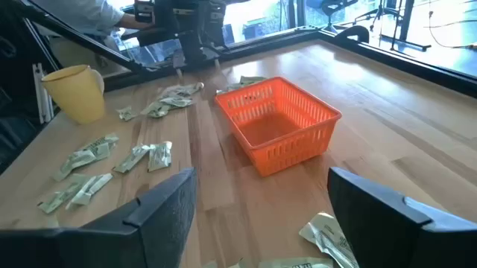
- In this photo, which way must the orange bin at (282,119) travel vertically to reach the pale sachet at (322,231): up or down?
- Down.
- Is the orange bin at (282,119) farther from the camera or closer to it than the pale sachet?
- Farther.
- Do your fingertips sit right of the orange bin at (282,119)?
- Nope.
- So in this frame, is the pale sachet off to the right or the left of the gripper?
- Right.
